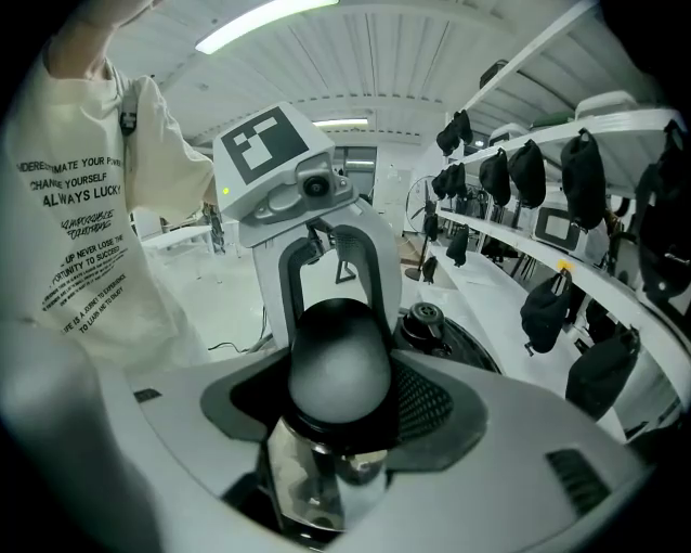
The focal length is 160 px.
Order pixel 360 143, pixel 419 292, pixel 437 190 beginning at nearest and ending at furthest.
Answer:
1. pixel 437 190
2. pixel 419 292
3. pixel 360 143

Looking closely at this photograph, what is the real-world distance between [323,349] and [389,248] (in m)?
0.086

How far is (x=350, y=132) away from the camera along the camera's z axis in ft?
12.023

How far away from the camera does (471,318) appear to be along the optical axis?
4.202 feet

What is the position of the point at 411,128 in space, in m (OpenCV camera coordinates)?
(1.608, -3.578, 2.995)

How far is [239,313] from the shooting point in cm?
153.1

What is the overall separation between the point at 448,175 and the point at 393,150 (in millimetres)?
3764

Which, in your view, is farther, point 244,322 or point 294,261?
point 244,322

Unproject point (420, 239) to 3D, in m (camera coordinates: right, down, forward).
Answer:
(1.835, -0.905, 3.738)

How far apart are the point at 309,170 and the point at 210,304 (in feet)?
7.248

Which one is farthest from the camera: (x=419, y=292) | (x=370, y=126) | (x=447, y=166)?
(x=370, y=126)

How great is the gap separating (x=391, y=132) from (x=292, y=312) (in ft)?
17.095

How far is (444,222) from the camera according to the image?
13.786 ft

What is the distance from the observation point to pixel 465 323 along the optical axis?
1.233 metres

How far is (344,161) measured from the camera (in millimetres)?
4230

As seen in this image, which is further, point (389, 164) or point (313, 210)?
point (389, 164)

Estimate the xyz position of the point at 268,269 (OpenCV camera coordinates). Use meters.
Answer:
(-0.060, -0.005, 0.121)

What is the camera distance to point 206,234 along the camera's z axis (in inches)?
65.50

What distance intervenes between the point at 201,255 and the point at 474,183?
6.992 meters

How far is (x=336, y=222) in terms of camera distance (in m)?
0.127

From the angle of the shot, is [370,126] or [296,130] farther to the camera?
[370,126]

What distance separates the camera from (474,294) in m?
0.805

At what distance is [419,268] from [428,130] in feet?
11.425
